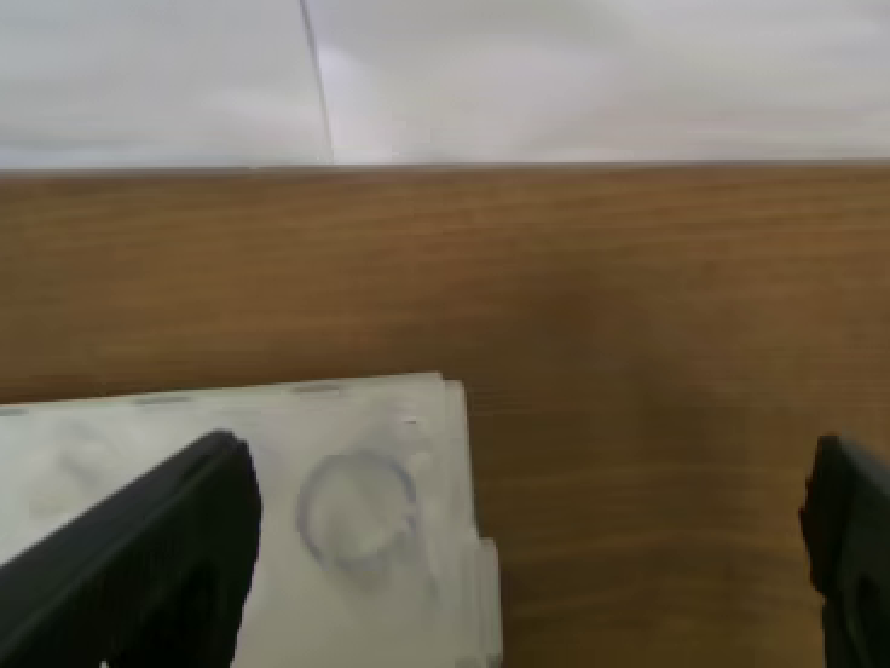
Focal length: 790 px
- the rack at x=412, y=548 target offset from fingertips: left: 2.3 cm, down: 4.8 cm, forward: 3.0 cm
